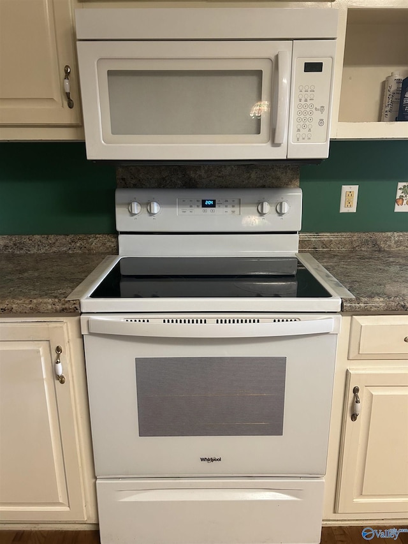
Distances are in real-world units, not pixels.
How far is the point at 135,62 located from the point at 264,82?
1.28 ft

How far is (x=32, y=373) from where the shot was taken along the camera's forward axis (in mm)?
1147

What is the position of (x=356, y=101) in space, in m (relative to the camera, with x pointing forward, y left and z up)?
(1.50, -0.60, 0.67)

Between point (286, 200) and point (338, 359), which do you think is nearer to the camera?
point (338, 359)

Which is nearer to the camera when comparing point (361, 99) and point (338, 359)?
point (338, 359)

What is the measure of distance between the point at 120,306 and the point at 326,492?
3.06 ft

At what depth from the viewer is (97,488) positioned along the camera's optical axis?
1.23 m

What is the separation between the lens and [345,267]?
1.39 meters

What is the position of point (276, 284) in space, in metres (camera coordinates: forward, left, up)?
(1.23, -0.23, -0.04)

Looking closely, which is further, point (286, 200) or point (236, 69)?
point (286, 200)

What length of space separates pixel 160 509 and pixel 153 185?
45.8 inches

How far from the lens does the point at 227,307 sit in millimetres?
1073

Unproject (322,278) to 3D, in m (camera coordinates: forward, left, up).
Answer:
(1.26, -0.39, -0.02)

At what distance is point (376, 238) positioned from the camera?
5.33 ft

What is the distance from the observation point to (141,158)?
1.20 metres

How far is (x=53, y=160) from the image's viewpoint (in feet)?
5.14

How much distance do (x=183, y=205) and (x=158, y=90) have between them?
45 centimetres

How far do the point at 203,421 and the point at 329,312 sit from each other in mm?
500

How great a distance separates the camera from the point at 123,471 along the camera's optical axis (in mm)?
1213

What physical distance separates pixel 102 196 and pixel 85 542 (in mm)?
1290

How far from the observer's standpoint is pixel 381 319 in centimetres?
111
